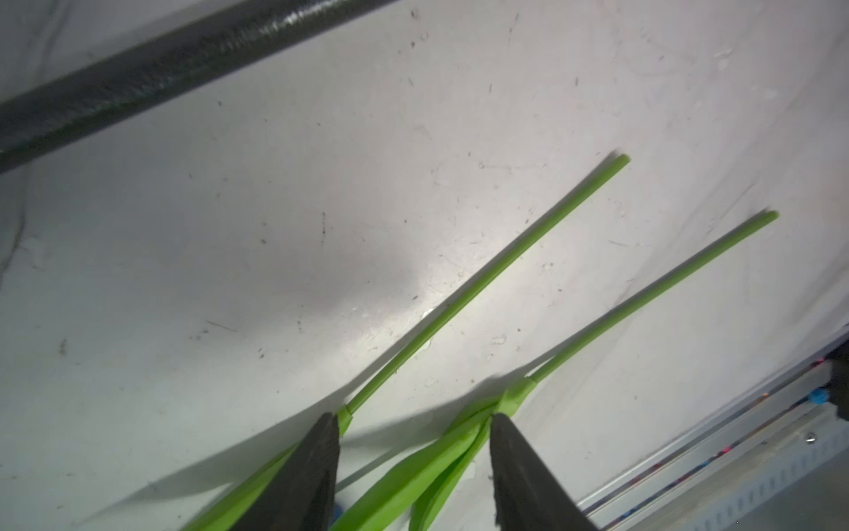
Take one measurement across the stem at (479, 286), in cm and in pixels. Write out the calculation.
Actual size ~ 17.2 cm
Edges: (346, 408), (624, 155)
Size in the image = sqrt((624 - 346)**2 + (408 - 155)**2) = 376 px
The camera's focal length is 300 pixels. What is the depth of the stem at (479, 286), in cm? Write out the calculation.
Distance = focal length * actual size / size in the image = 300 * 17.2 / 376 = 13.7 cm
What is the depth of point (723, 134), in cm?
14.8
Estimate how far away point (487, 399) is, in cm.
15.8
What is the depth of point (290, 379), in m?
0.134
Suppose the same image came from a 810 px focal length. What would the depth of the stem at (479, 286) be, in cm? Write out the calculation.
Distance = focal length * actual size / size in the image = 810 * 17.2 / 376 = 37.1 cm
